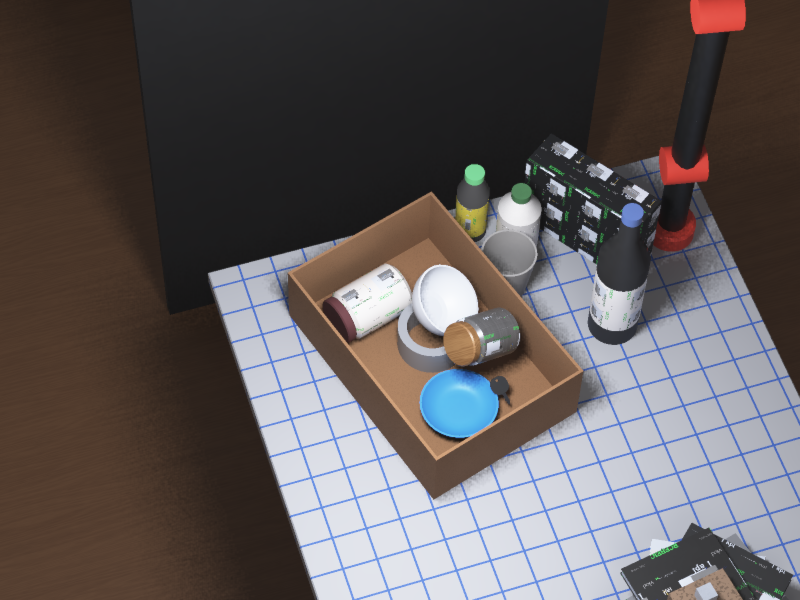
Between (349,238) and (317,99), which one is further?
(317,99)

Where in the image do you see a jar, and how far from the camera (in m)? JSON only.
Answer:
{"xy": [368, 302], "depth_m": 3.474}

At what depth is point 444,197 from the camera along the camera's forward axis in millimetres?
4279

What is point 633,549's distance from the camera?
3353 millimetres

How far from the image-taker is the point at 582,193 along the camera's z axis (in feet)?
11.467

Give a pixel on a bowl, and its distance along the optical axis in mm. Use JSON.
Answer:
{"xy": [458, 403], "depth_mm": 3468}

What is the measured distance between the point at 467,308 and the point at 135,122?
1272 millimetres

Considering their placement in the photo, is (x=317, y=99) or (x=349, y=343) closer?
(x=349, y=343)

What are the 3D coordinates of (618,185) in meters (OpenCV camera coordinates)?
(0.327, -0.172, 3.504)

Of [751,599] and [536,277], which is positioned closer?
[751,599]

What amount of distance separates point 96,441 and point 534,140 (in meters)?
0.953

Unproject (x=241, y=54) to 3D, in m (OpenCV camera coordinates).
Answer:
(-0.254, -0.393, 3.741)

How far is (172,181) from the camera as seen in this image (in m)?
3.968

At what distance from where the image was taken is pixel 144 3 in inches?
140.23

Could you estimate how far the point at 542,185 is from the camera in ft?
11.647

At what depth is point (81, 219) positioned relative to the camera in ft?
14.509

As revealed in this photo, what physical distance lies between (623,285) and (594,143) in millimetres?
1181

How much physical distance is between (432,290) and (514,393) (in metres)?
0.196

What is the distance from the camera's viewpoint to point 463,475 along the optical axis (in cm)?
339.0
